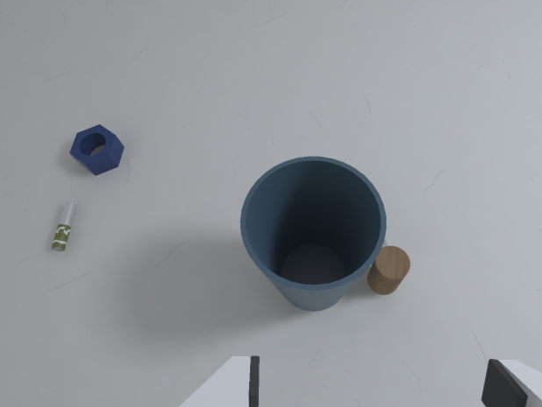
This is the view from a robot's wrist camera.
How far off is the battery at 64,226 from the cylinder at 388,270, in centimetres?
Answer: I'd say 27.1 centimetres.
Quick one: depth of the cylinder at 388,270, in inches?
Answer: Close to 11.3 inches.
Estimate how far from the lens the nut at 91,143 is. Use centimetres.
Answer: Around 40.3 centimetres.
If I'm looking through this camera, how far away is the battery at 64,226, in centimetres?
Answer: Its depth is about 36.6 centimetres.
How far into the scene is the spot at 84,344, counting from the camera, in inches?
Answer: About 13.0 inches from the camera.
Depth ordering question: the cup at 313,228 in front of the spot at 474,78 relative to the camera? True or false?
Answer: true
